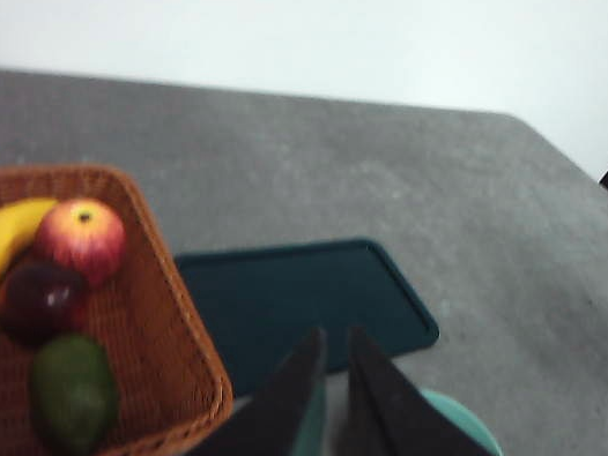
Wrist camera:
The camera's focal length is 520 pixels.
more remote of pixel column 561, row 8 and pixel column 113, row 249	Pixel column 561, row 8
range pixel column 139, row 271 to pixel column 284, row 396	0.396 m
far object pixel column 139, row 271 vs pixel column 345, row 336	Pixel column 345, row 336
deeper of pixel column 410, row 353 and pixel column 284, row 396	Pixel column 410, row 353
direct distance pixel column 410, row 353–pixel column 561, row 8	0.847 m
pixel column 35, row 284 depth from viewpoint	0.387 m
